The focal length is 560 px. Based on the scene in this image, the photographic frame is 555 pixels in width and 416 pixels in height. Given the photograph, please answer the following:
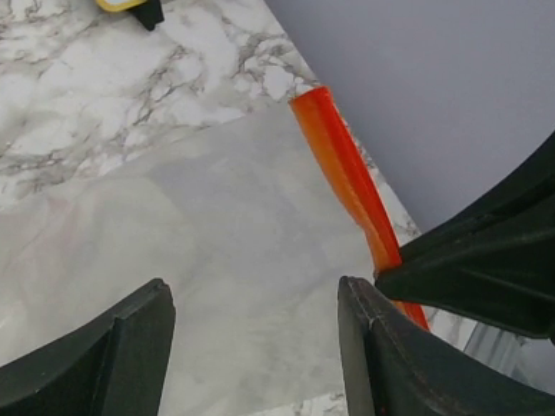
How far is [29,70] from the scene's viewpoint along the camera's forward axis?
1.627 ft

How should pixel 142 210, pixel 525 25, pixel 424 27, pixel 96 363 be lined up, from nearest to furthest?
pixel 96 363, pixel 142 210, pixel 525 25, pixel 424 27

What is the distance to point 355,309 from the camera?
0.395 feet

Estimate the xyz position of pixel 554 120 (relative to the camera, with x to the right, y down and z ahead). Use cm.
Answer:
(32.3, -10.2, 65.1)

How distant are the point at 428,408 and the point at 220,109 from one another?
1.897 feet

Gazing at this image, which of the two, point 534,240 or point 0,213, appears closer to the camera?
point 534,240

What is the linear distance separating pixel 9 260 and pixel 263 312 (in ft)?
0.801

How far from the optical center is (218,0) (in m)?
0.680

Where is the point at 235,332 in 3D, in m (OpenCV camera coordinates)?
(-0.041, 0.119, 0.537)

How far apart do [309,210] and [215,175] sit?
0.422 ft

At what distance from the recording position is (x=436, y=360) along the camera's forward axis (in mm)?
87

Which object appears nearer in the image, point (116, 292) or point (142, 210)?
point (116, 292)

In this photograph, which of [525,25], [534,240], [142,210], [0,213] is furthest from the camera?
[525,25]

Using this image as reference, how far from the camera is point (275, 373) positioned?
0.549 meters

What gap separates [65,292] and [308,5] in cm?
50.1

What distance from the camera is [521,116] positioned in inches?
26.46

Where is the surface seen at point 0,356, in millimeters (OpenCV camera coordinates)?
(-202, 108, 405)

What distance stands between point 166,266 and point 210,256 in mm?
50

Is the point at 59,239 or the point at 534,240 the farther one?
the point at 59,239

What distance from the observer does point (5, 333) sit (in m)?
0.412

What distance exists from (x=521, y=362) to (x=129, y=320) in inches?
33.12

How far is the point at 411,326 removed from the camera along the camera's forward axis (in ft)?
0.344

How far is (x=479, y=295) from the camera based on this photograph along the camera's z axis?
9.76 inches
